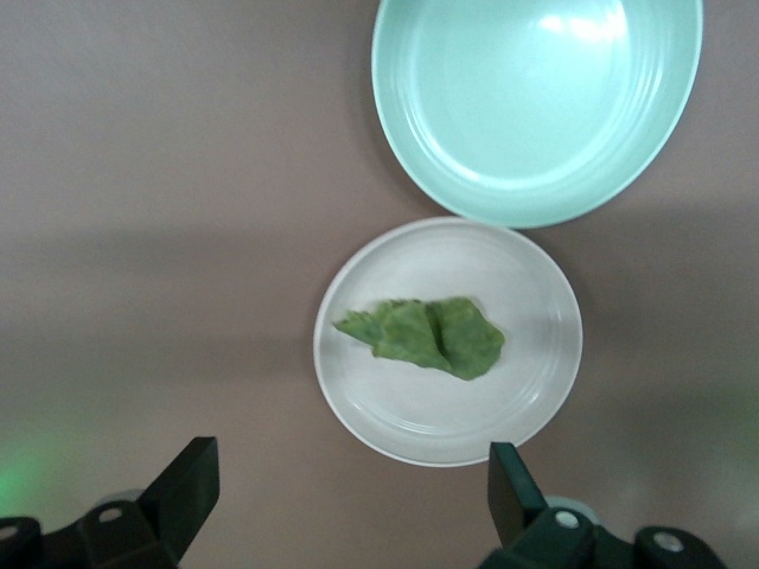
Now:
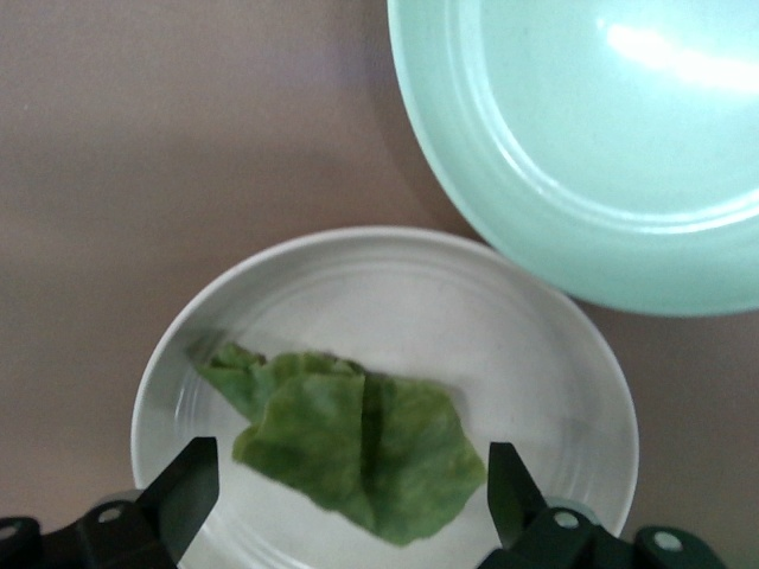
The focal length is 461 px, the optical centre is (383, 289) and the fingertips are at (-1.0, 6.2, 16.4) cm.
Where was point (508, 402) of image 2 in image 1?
[503, 296]
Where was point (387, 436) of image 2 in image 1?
[444, 329]
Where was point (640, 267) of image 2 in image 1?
[542, 203]
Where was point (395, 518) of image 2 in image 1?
[461, 364]
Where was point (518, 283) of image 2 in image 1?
[485, 230]
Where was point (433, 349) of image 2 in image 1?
[454, 279]
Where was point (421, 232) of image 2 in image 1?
[428, 221]
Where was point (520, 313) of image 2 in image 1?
[492, 246]
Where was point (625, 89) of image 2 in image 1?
[504, 120]
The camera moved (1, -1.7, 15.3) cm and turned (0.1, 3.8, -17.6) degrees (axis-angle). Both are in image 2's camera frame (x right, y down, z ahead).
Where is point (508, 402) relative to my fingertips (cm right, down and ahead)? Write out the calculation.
Same point in image 1: (503, 296)
Lens distortion: small
Corrected for the turn = (503, 296) rotated by (-0.1, -3.8, 17.6) degrees = (464, 328)
Parallax in y = 328 - 402 = -74 px
Pixels from centre = 328 - 289 = 39 px
Depth = (focal length * move down - pixels from centre * move ahead) / parallax = (461 * (-1.7) - 39 * 15.3) / (-74) = (-783.7 - 596.7) / (-74) = -1380.4 / (-74) = 18.7 cm
Right of the camera = (x - centre x) * depth / focal length = (508 - 383) * 18.7 / 461 = 5.1 cm
Down from the camera = (y - centre y) * depth / focal length = (402 - 289) * 18.7 / 461 = 4.6 cm
From the fingertips = (right, down, depth) - fingertips = (5.1, 4.6, 18.7) - (-1.0, 6.2, 16.4) = (6.1, -1.6, 2.3) cm
Between the fingers? no
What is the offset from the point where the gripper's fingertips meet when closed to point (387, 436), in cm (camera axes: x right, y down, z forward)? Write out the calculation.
Same point in image 1: (444, 329)
Lens distortion: small
Corrected for the turn = (444, 329) rotated by (-0.1, -3.8, 17.6) degrees = (399, 341)
Parallax in y = 341 - 436 = -95 px
Pixels from centre = 341 - 289 = 52 px
Depth = (focal length * move down - pixels from centre * move ahead) / parallax = (461 * (-1.7) - 52 * 15.3) / (-95) = (-783.7 - 795.6) / (-95) = -1579.3 / (-95) = 16.6 cm
Right of the camera = (x - centre x) * depth / focal length = (387 - 383) * 16.6 / 461 = 0.1 cm
Down from the camera = (y - centre y) * depth / focal length = (436 - 289) * 16.6 / 461 = 5.3 cm
From the fingertips = (right, down, depth) - fingertips = (0.1, 5.3, 16.6) - (-1.0, 6.2, 16.4) = (1.1, -0.9, 0.2) cm
Between the fingers? yes
